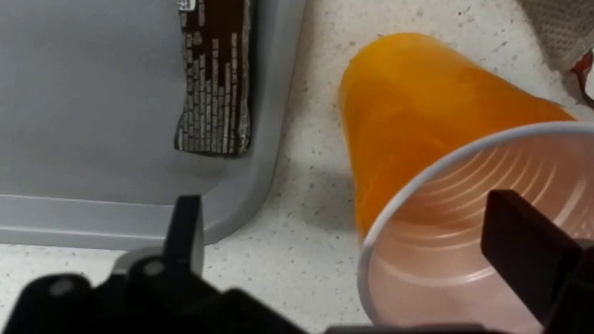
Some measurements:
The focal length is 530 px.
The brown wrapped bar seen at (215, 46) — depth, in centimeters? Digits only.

20.7

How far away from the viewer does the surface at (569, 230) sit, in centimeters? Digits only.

19.2

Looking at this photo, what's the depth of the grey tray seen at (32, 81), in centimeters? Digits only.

23.3

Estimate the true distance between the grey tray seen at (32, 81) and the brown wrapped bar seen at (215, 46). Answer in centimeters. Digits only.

9.4

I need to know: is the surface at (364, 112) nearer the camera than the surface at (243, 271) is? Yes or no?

yes

